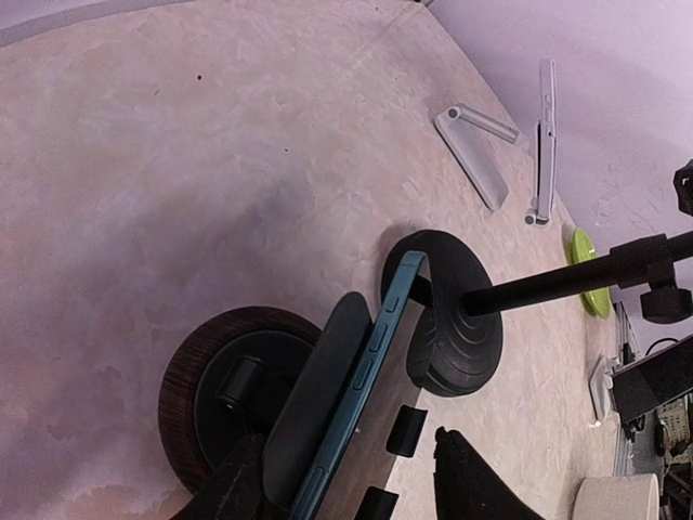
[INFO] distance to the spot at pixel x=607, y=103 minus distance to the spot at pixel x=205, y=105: 12.9in
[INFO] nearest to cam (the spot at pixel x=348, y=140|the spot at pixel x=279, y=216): the spot at pixel x=279, y=216
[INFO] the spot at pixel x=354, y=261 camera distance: 8.5in
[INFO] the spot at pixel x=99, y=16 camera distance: 6.3in
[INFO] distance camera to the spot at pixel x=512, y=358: 11.5in
